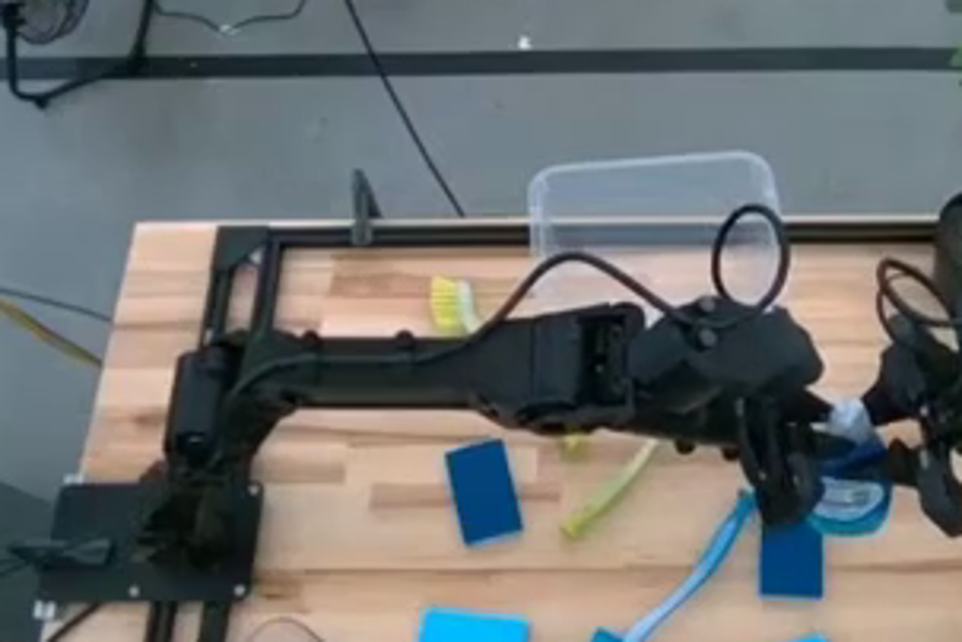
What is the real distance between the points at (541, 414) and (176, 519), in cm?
42.7
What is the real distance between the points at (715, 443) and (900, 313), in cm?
20.1
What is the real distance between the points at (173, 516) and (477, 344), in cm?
40.0
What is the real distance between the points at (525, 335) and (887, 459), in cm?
29.8
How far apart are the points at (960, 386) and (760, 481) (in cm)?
16.2
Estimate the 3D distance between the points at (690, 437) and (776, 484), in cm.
6.8
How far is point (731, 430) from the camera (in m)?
0.72
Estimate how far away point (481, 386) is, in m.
0.65
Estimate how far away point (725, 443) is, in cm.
72.4
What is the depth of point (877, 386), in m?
0.80
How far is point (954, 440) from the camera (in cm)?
75.7
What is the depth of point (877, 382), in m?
0.80
